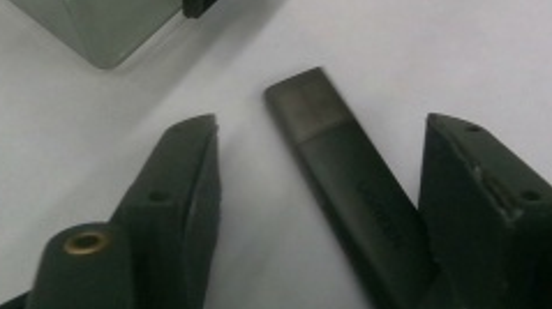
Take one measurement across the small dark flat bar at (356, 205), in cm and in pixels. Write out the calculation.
True size ≈ 1.6 cm
Edges: (329, 220), (399, 184)
Apparent size = √((399 − 329)² + (220 − 184)²) = 79 px
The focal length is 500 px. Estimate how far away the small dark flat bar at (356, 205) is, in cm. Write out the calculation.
Depth = focal length × true size ÷ apparent size = 500 × 1.6 ÷ 79 = 10.1 cm
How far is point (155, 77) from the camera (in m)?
0.121
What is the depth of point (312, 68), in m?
0.127
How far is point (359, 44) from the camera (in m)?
0.131
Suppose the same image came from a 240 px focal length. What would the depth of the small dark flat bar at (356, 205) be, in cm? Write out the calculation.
Depth = focal length × true size ÷ apparent size = 240 × 1.6 ÷ 79 = 4.9 cm
